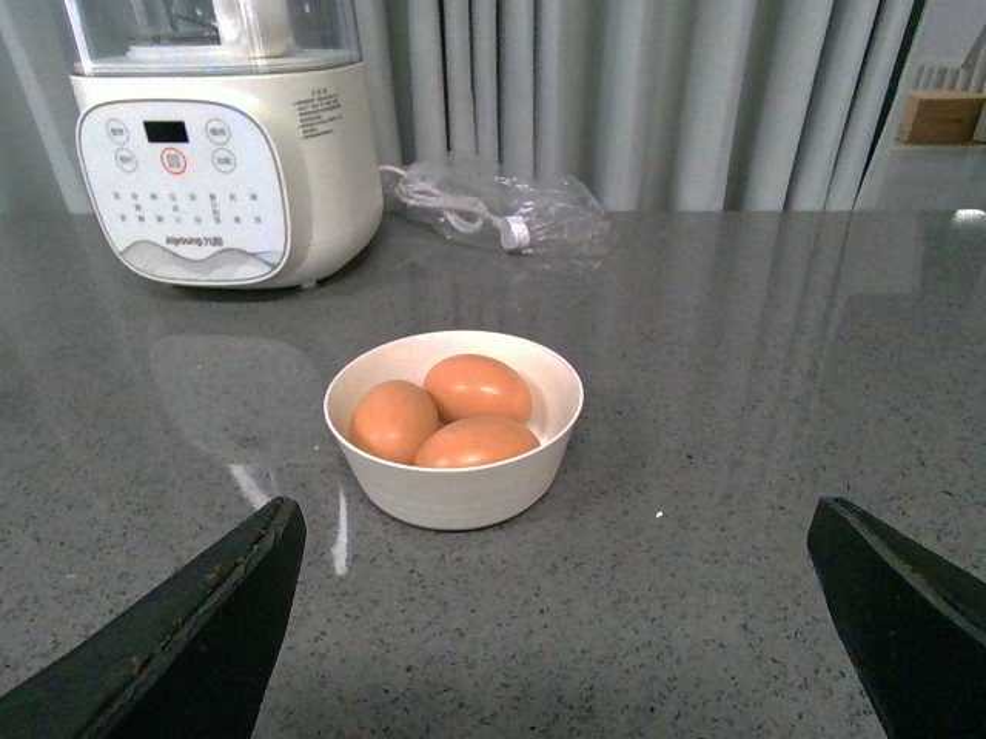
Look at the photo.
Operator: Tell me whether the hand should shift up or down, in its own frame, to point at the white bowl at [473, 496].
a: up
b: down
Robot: b
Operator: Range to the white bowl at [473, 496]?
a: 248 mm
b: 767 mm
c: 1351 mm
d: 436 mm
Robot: a
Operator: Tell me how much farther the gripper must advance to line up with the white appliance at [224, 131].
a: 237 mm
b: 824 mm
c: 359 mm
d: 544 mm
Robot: c
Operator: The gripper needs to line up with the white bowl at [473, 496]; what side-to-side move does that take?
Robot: 17 mm left
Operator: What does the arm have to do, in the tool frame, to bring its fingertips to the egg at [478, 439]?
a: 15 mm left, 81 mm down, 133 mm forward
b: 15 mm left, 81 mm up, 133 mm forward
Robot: a
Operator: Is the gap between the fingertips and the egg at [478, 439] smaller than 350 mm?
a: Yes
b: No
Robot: a
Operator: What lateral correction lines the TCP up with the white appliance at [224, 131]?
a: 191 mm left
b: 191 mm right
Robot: a
